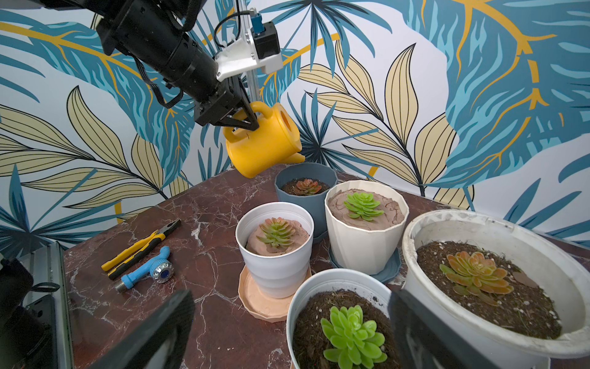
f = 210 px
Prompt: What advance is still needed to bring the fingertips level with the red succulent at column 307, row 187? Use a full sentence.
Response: The forward offset of the red succulent at column 307, row 187 from the gripper's fingertips along the approach axis is 339 mm.

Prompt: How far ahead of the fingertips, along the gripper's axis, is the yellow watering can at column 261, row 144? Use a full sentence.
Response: To be level with the yellow watering can at column 261, row 144, the gripper must still advance 297 mm.

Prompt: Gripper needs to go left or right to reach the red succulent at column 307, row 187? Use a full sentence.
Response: Aligning the TCP with the red succulent at column 307, row 187 requires a shift to the right.

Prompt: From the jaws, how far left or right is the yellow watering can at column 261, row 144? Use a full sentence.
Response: Lining my fingers up with the yellow watering can at column 261, row 144 takes a sideways move of 54 mm left.

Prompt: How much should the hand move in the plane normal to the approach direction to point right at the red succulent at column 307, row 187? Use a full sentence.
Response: Aligning the claw with the red succulent at column 307, row 187 in the gripper's own frame takes 35 mm right and 125 mm down.

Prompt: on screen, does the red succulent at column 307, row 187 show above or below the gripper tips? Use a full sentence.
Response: The red succulent at column 307, row 187 appears above the gripper tips in the picture.

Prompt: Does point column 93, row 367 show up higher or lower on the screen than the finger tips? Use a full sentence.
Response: Point column 93, row 367 is lower in the photo.

